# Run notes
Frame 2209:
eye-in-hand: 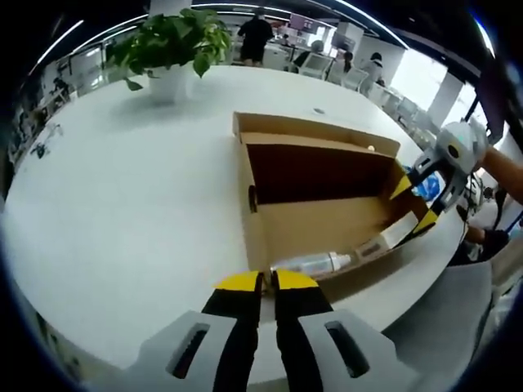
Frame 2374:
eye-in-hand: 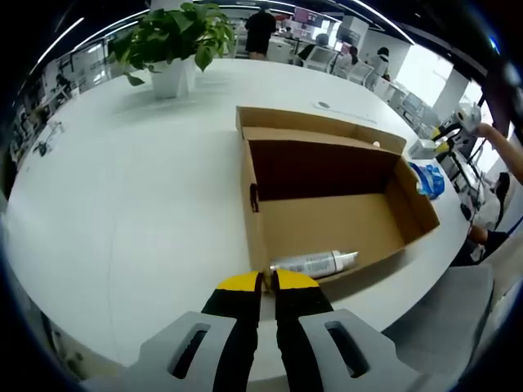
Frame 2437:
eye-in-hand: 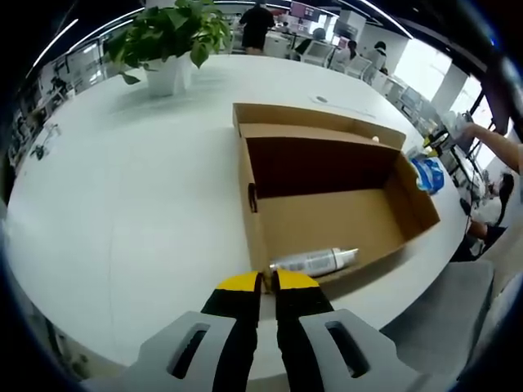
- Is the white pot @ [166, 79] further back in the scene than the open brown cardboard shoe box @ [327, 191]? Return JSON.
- {"estimate": true}
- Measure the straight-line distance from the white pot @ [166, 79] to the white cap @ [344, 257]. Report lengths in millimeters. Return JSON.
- {"estimate_mm": 564}
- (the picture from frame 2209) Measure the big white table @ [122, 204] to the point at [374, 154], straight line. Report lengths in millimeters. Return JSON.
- {"estimate_mm": 418}
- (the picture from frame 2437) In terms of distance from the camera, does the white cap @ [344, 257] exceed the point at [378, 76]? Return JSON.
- {"estimate": false}
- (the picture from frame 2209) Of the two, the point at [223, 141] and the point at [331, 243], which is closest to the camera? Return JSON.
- {"estimate": "point at [331, 243]"}
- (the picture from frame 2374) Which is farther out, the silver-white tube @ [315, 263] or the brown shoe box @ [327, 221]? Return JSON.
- {"estimate": "brown shoe box"}
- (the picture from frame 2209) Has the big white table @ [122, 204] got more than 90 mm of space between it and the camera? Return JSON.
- {"estimate": true}
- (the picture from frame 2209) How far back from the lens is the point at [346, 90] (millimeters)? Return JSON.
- {"estimate_mm": 932}
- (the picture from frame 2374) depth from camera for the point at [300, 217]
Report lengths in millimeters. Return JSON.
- {"estimate_mm": 242}
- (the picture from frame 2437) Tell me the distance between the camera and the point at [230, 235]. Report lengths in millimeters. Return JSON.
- {"estimate_mm": 208}
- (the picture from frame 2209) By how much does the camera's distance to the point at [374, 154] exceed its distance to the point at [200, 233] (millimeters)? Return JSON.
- {"estimate_mm": 41}
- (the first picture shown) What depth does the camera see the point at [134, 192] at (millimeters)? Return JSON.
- {"estimate_mm": 216}
